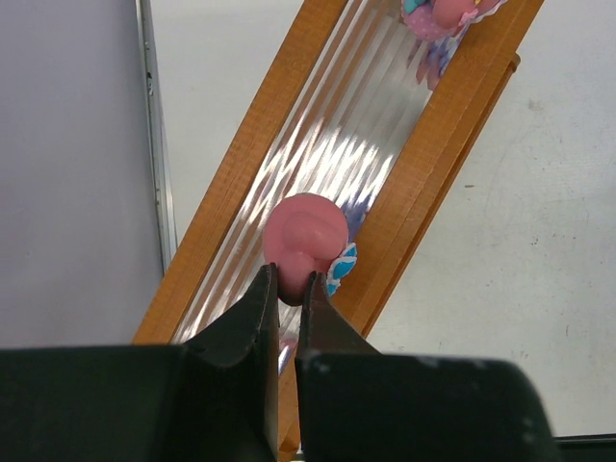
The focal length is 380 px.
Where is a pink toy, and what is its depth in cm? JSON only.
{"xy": [306, 230], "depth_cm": 14.1}
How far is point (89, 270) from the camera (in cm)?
39.3
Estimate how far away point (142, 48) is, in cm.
52.6
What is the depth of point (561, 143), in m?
0.481
